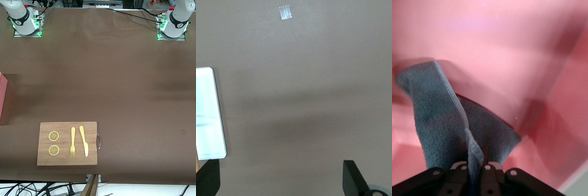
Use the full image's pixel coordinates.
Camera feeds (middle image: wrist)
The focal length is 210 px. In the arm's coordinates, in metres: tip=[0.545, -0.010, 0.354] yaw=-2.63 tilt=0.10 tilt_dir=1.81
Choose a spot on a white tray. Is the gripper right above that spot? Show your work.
White tray: pixel (202, 114)
Spot straight below the gripper: (295, 82)
Gap right in the image: about -0.237 m
Gap up in the image: about -0.077 m
Image right, in the arm's axes = (cos(yaw), sin(yaw)) = (cos(-2.63), sin(-2.63)) = (-0.872, -0.490)
Image up, in the arm's axes = (-sin(yaw), cos(yaw)) = (0.490, -0.872)
Move = gap right * image right + gap up * image up = -0.237 * (-0.872, -0.490) + (-0.077) * (0.490, -0.872) = (0.169, 0.183) m
Target = tip + move = (0.545, -0.010) + (0.169, 0.183) = (0.714, 0.173) m
Length of the move = sqrt(0.169^2 + 0.183^2) = 0.249 m
Lined up (within 0.02 m)? 0.249 >= 0.02, so no
